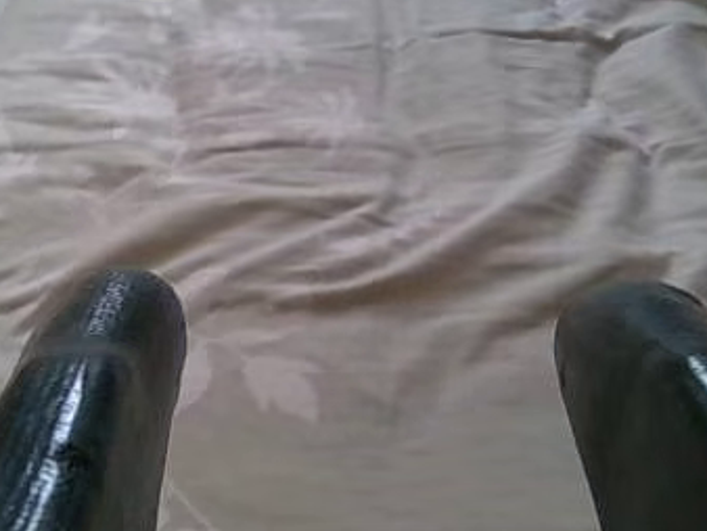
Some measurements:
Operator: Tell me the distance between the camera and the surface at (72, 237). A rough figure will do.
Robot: 434 mm
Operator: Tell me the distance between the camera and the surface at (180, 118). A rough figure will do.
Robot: 518 mm
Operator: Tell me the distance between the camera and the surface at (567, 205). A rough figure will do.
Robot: 475 mm
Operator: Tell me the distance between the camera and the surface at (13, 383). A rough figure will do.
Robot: 73 mm
